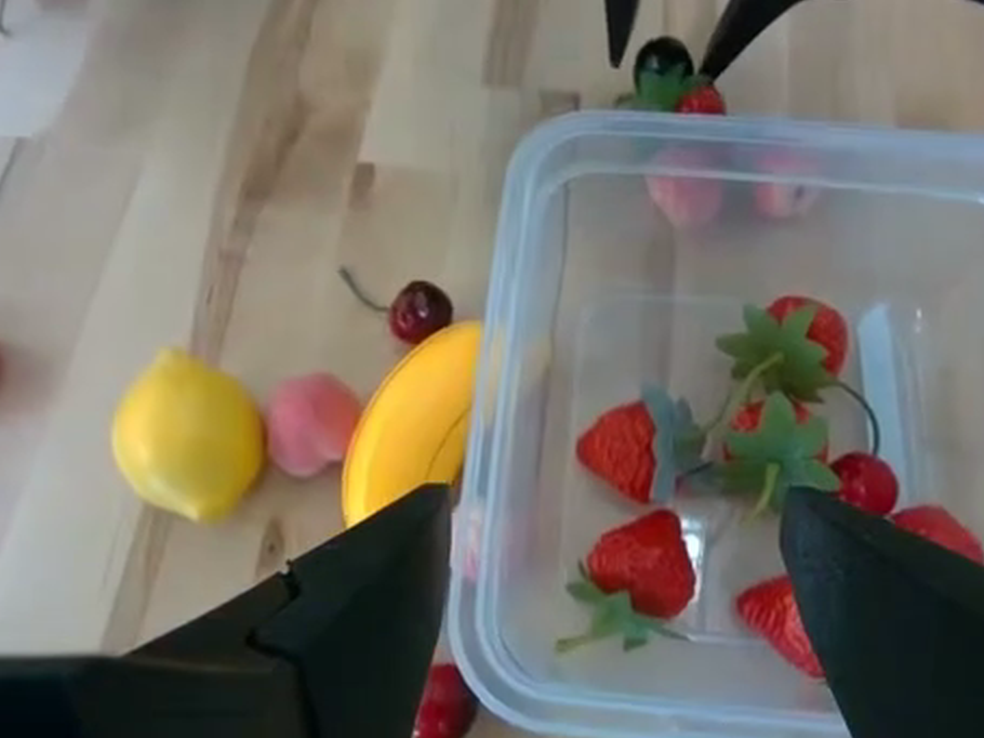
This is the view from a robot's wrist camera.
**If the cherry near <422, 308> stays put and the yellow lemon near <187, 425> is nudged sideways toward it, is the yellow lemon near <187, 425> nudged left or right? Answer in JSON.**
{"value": "right"}

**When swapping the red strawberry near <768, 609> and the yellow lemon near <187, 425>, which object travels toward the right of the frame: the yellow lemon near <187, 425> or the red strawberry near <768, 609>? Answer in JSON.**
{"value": "the yellow lemon"}

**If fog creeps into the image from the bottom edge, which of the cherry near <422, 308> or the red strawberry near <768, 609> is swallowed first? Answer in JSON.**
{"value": "the red strawberry"}

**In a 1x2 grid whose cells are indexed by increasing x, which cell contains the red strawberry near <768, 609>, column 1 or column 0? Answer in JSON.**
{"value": "column 1"}

